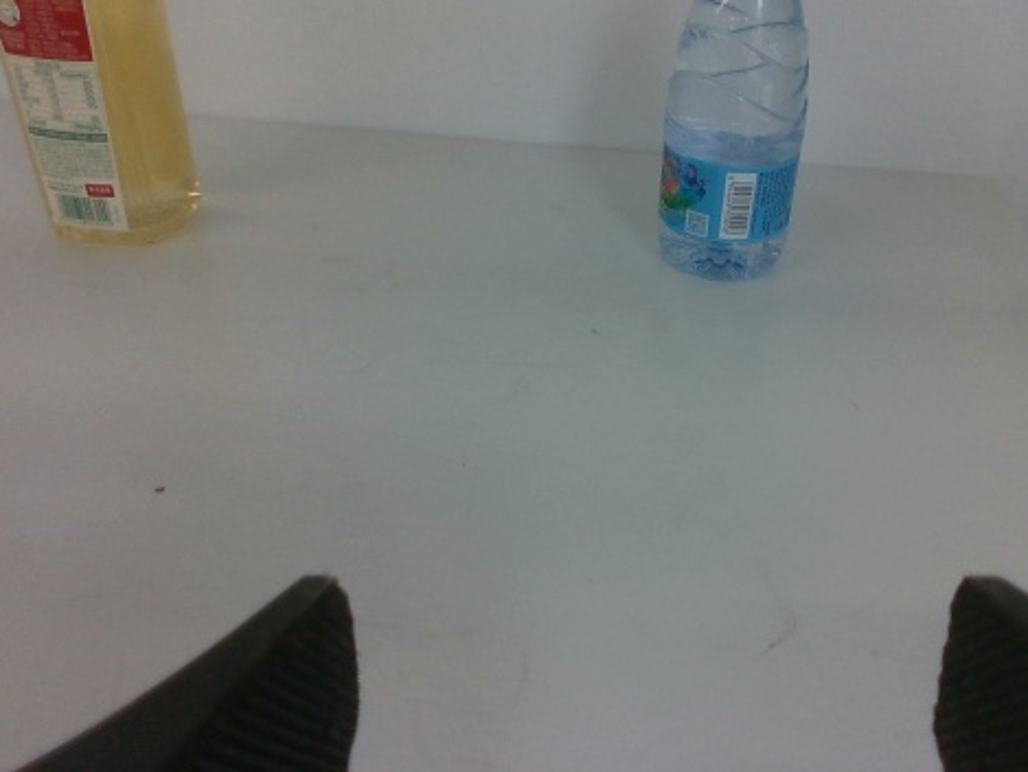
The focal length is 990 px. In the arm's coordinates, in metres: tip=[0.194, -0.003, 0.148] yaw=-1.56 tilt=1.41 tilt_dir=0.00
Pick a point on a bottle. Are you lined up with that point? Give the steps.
Bottle: pixel (737, 106)
Where the gripper would land if lowered straight down: below the picture
Error right in the picture ≈ 0.054 m
Error up in the picture ≈ 0.356 m
Picture right, in the arm's axes = (cos(yaw), sin(yaw)) = (cos(-1.56), sin(-1.56)) = (0.011, -1.000)
Picture up, in the arm's axes = (-sin(yaw), cos(yaw)) = (1.000, 0.011)
Move = error right · picture right + error up · picture up = 0.054 · (0.011, -1.000) + 0.356 · (1.000, 0.011) = (0.357, -0.050) m
Goal = tip + move = (0.194, -0.003) + (0.357, -0.050) = (0.551, -0.053) m
Length of the move = √(0.357² + (-0.050)²) = 0.360 m
Lined up (within 0.02 m)? 0.360 ≥ 0.02, so no
